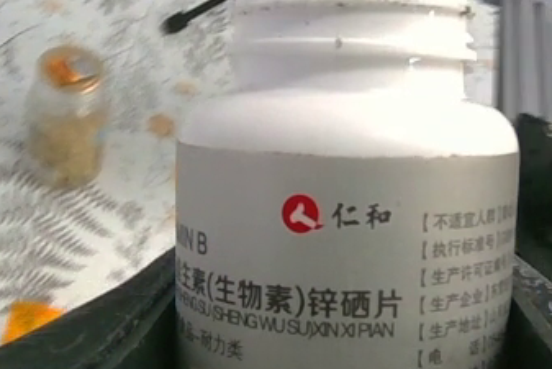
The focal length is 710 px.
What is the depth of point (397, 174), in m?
0.083
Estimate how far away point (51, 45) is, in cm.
55.3
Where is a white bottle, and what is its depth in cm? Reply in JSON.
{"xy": [346, 192], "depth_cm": 8.3}
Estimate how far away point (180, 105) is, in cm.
56.0
